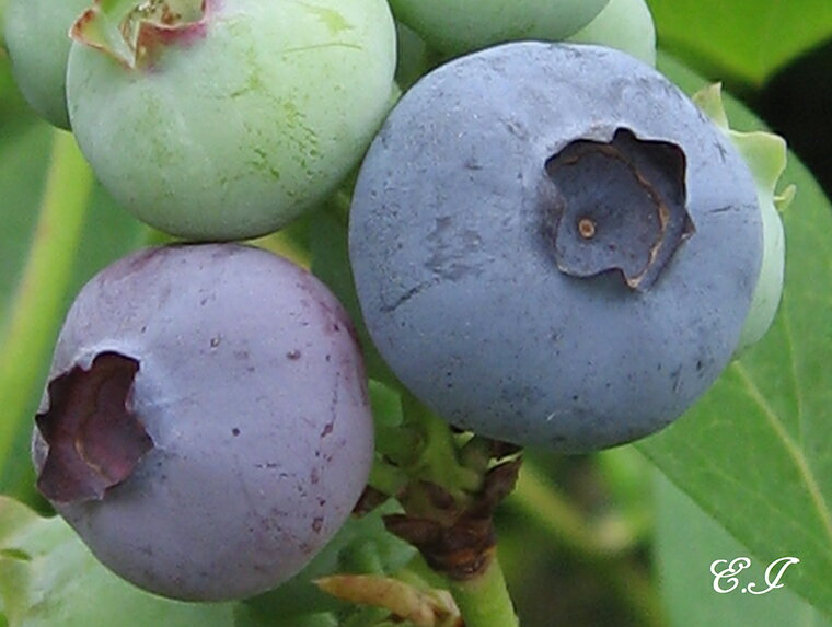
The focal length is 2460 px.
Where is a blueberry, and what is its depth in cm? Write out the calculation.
Location: (553, 246)
Edge pixels: (399, 105), (707, 384)
Apparent size = sqrt((707 - 399)**2 + (384 - 105)**2) = 416 px
True size ~ 1.6 cm
Distance from the camera = focal length * true size / apparent size = 2460 * 1.6 / 416 = 9.5 cm
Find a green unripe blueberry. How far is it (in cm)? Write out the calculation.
Location: (769, 202)
Edge pixels: (718, 84), (764, 334)
Apparent size = sqrt((764 - 718)**2 + (334 - 84)**2) = 254 px
True size ~ 1.1 cm
Distance from the camera = focal length * true size / apparent size = 2460 * 1.1 / 254 = 10.7 cm
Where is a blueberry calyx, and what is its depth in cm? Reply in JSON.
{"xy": [619, 207], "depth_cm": 9.2}
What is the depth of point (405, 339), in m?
0.093
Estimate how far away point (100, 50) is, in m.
0.096
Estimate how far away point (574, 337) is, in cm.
9.1
